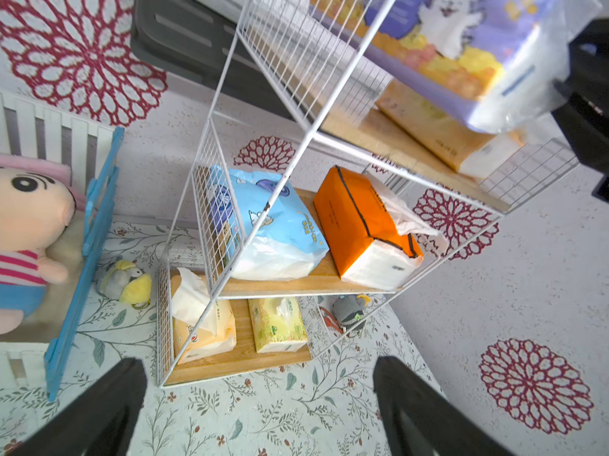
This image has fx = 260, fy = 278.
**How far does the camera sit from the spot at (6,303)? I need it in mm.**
Approximately 226 mm.

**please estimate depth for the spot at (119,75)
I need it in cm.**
Approximately 35.6 cm.

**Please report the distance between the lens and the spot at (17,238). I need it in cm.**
Approximately 23.5 cm.

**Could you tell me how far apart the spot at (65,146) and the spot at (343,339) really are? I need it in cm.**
Approximately 65.5 cm.

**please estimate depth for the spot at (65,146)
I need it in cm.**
Approximately 33.5 cm.

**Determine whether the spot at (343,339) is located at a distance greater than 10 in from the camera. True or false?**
True.

